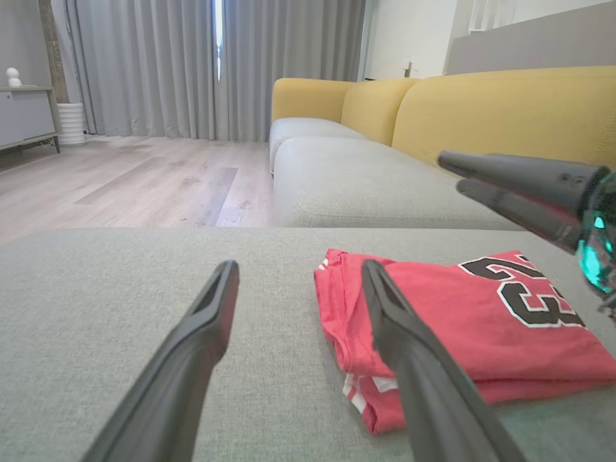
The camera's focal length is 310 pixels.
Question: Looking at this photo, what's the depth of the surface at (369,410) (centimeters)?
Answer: 18.1 cm

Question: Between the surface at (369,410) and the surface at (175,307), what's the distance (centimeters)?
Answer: 17.8 cm

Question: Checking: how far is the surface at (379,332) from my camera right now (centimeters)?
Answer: 8.2 cm

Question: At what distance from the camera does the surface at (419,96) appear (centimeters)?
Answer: 142.2 cm

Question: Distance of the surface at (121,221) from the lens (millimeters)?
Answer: 1340 mm

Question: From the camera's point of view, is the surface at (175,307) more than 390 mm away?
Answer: no

